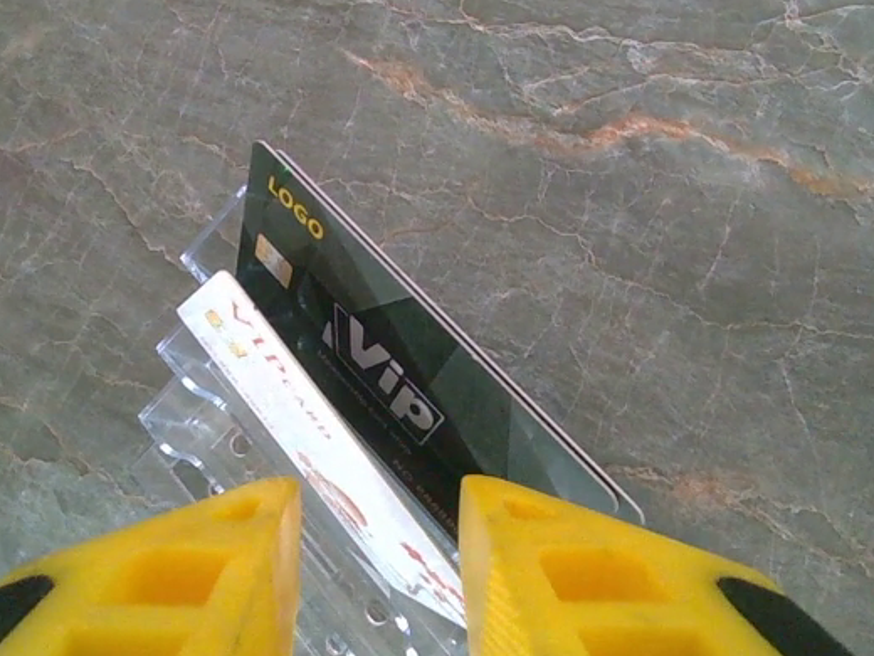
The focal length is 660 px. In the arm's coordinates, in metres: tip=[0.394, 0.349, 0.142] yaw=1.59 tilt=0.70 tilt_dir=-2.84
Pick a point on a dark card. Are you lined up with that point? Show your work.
Dark card: pixel (407, 367)
Spot straight below the gripper: (427, 477)
Error right in the image: about 0.000 m
Error up in the image: about 0.021 m
Image right, in the arm's axes = (cos(yaw), sin(yaw)) = (cos(1.59), sin(1.59)) = (-0.019, 1.000)
Image up, in the arm's axes = (-sin(yaw), cos(yaw)) = (-1.000, -0.019)
Move = error right * image right + error up * image up = 0.000 * (-0.019, 1.000) + 0.021 * (-1.000, -0.019) = (-0.021, 0.000) m
New position = tip + move = (0.394, 0.349) + (-0.021, 0.000) = (0.373, 0.349) m
Distance to move = sqrt((-0.021)^2 + 0.000^2) = 0.021 m
Lined up (within 0.02 m)? 0.021 >= 0.02, so no
